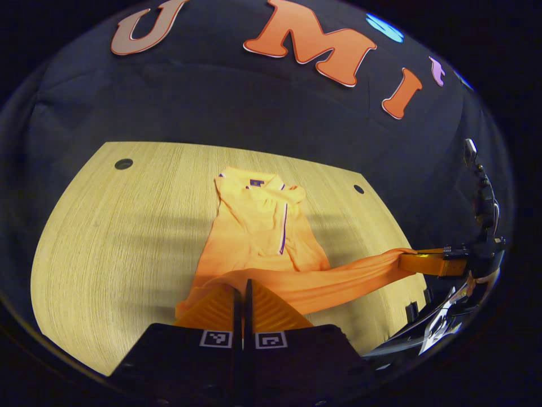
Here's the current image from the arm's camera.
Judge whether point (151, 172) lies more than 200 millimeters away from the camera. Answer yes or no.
Yes.
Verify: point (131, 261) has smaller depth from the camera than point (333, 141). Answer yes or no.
Yes.
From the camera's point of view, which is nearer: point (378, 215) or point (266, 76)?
point (266, 76)
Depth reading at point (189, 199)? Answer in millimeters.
390
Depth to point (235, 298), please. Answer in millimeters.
107
